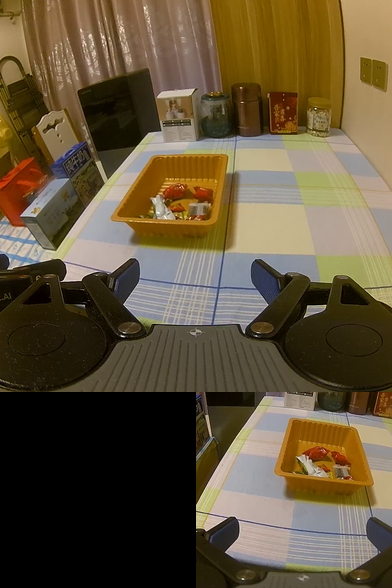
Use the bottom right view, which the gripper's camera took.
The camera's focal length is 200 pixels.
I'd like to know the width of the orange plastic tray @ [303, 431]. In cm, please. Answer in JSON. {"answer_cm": 21.9}
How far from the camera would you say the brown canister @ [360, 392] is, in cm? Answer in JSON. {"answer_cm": 78.9}
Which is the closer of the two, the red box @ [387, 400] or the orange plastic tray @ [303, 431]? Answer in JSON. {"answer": "orange plastic tray"}
